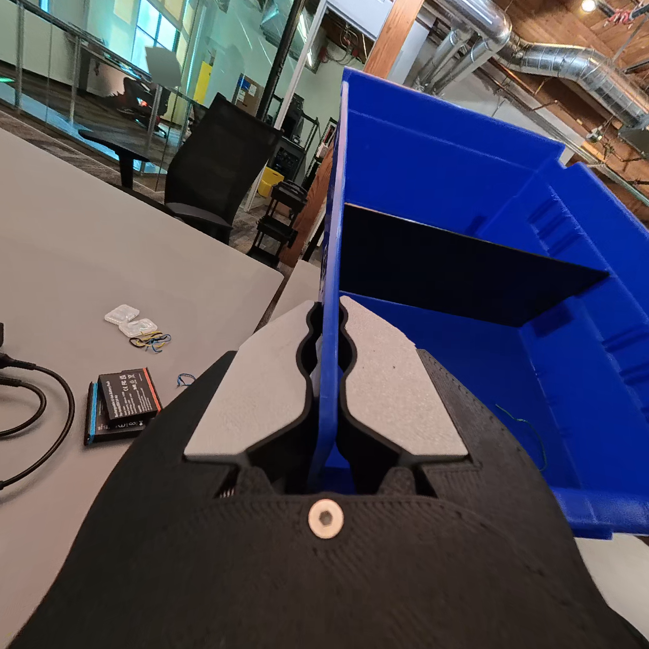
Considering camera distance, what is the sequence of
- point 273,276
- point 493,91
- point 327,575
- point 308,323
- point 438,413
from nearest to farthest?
point 327,575, point 438,413, point 308,323, point 273,276, point 493,91

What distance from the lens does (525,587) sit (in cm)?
4.1

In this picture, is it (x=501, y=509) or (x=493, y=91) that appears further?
(x=493, y=91)

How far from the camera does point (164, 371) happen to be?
314 millimetres

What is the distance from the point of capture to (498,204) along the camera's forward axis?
0.290 m

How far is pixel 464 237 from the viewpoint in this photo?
0.179m

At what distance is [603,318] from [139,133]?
18.189ft

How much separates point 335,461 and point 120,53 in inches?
262.03

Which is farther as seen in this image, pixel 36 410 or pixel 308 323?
pixel 36 410

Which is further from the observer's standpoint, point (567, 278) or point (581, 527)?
point (567, 278)

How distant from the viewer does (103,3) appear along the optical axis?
13.556ft

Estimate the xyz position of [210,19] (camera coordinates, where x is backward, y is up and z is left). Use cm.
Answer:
(-440.8, 476.1, 177.6)

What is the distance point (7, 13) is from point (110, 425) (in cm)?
555.2

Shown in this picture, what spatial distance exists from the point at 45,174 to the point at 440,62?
155.05 inches

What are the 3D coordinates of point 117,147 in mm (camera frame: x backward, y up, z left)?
(-1136, 708, 830)

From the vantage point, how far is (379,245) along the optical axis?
0.189 meters

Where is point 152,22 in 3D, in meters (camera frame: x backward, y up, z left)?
(-4.431, 4.720, 2.686)

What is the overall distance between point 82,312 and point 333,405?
36.9cm

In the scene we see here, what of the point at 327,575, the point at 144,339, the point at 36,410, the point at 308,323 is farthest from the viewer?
the point at 144,339

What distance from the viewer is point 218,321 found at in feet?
1.422

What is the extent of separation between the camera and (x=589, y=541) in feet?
1.121

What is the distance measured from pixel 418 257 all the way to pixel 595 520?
159mm

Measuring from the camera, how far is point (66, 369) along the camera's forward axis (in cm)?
26.3
